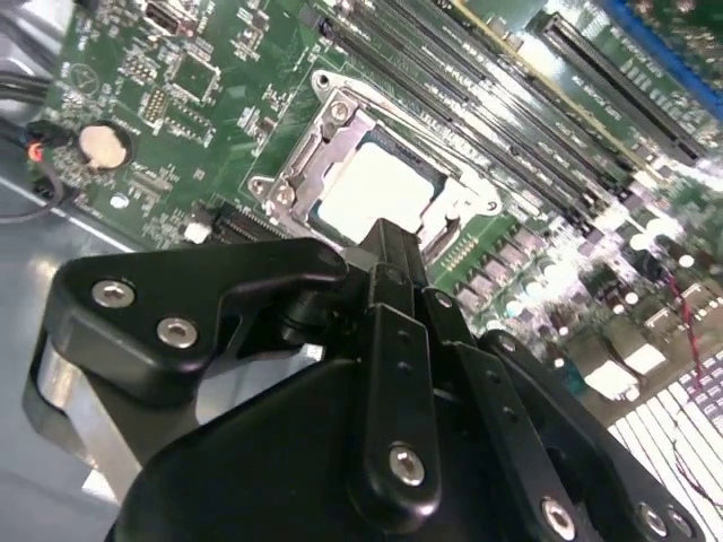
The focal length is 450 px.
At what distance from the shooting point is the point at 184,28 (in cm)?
18.0

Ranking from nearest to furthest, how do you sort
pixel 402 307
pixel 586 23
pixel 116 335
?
pixel 116 335
pixel 402 307
pixel 586 23

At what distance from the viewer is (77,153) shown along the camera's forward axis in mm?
206

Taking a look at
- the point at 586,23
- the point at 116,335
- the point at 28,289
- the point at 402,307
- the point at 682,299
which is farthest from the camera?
the point at 28,289

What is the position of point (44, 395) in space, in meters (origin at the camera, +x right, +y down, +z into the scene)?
(-0.052, 0.021, 0.073)

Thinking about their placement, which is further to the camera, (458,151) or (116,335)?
(458,151)

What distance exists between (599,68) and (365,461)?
180 mm

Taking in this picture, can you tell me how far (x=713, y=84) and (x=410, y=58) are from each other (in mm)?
121

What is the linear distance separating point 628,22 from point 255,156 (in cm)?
16.1

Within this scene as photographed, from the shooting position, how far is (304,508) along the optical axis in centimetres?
5.8

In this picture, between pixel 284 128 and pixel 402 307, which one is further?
pixel 284 128

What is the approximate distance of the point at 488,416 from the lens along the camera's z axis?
0.081 metres

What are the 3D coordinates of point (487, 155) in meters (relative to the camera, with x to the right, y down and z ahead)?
(0.057, -0.051, 0.199)

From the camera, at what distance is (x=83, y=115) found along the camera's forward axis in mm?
199

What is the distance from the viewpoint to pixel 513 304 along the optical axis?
0.758 feet

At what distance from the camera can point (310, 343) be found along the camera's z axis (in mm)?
111

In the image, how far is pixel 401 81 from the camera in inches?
7.28

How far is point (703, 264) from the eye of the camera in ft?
0.714

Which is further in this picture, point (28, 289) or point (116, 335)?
point (28, 289)

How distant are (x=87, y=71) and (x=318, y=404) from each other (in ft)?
0.629

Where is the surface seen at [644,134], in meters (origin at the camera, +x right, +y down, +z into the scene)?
(0.124, -0.058, 0.192)

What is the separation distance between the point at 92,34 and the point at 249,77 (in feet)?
0.216

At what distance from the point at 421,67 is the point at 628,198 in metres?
0.103
